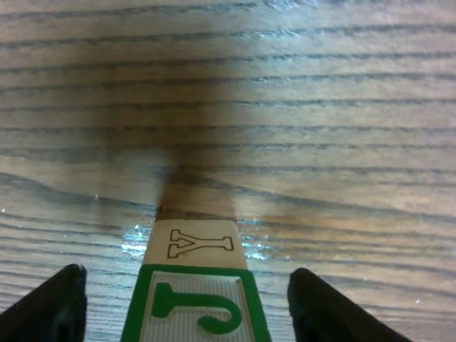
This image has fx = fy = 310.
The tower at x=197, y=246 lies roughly 1.1 centimetres from the fingertips.
